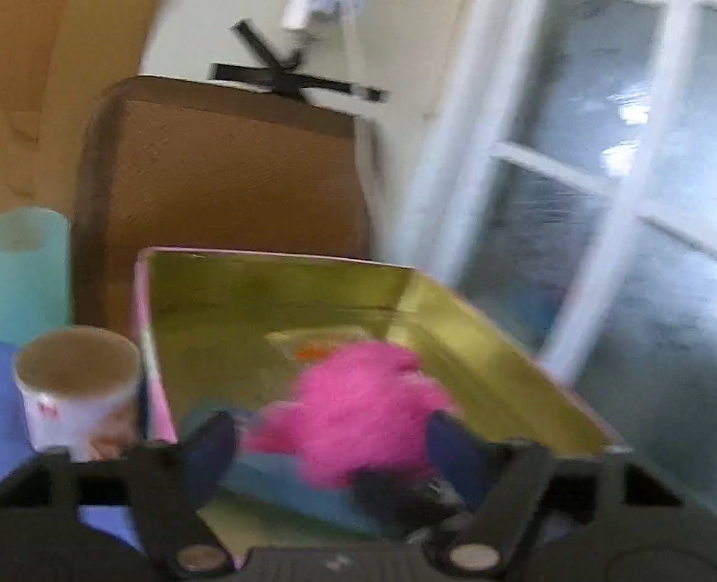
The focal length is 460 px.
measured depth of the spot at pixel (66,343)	9.8 inches.
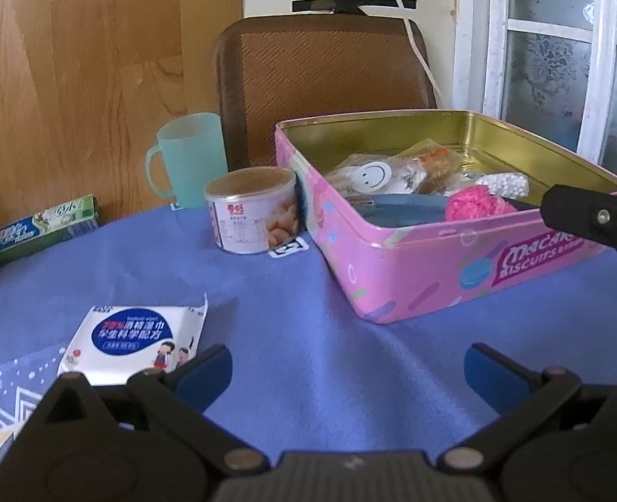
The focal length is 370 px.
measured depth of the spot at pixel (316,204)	11.3 inches.
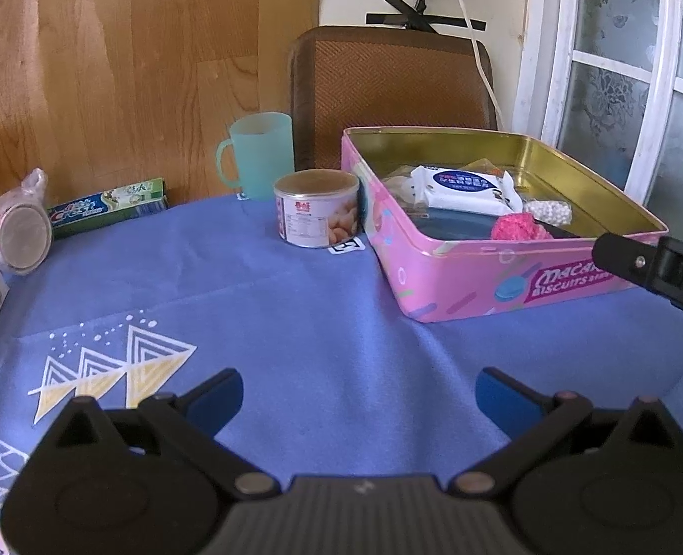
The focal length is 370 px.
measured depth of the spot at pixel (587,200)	15.9 inches.
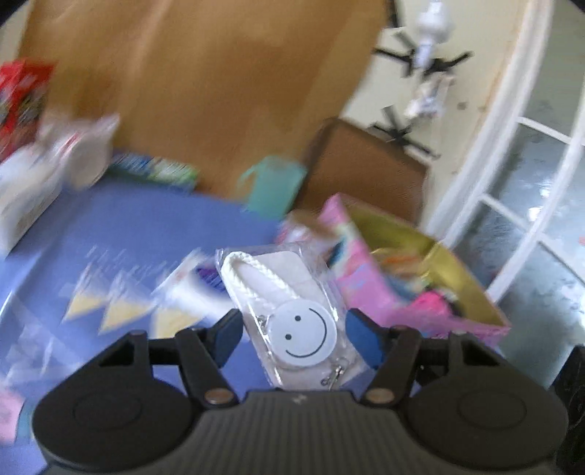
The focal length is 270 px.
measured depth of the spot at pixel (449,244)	28.3 inches.
